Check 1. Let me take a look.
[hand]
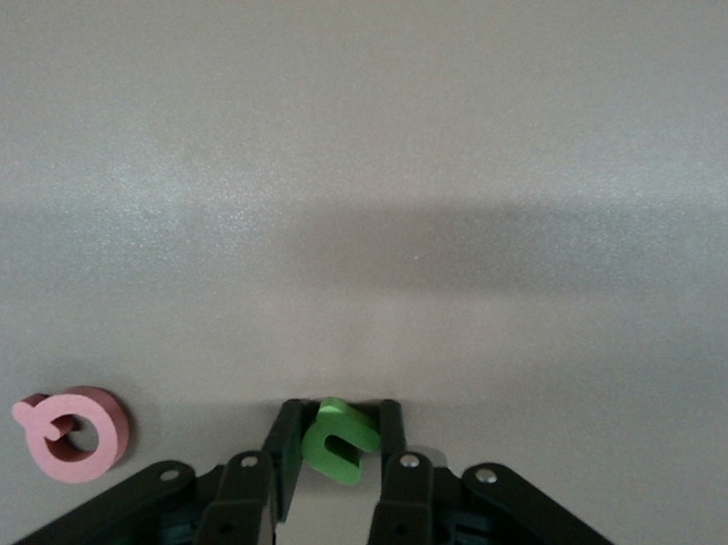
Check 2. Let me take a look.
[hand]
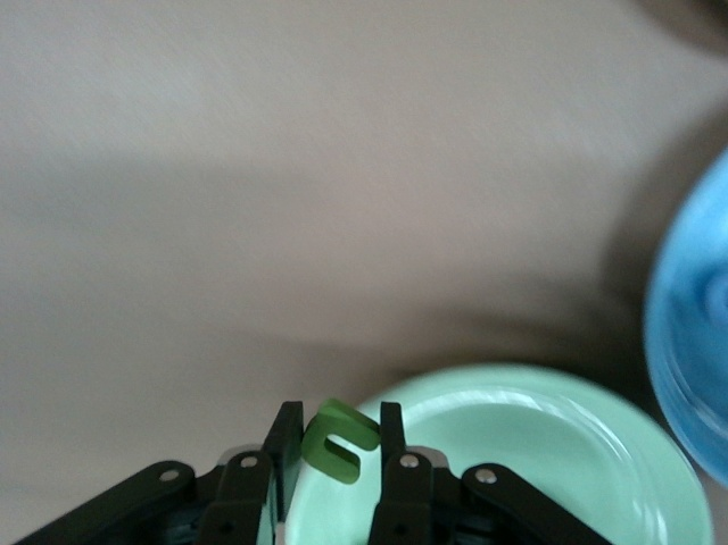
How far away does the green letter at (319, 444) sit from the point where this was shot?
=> Roughly 141 millimetres from the viewpoint.
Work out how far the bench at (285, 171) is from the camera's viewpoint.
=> The depth is 202 millimetres.
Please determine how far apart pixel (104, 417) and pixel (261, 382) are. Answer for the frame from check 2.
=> I'd say 91 millimetres.
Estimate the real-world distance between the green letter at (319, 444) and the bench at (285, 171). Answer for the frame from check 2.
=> Around 121 millimetres.
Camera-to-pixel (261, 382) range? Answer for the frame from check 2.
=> Maybe 227 millimetres.
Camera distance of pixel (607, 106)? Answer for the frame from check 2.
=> 188 millimetres.
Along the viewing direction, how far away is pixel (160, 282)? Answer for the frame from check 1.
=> It's about 154 millimetres away.
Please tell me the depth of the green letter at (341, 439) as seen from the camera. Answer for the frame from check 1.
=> Estimated at 160 millimetres.
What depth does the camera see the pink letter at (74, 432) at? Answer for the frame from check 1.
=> Depth: 159 millimetres.
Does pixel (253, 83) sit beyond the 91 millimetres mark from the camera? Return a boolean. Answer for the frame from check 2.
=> True
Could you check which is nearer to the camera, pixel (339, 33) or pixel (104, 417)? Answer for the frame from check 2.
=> Closer: pixel (339, 33)
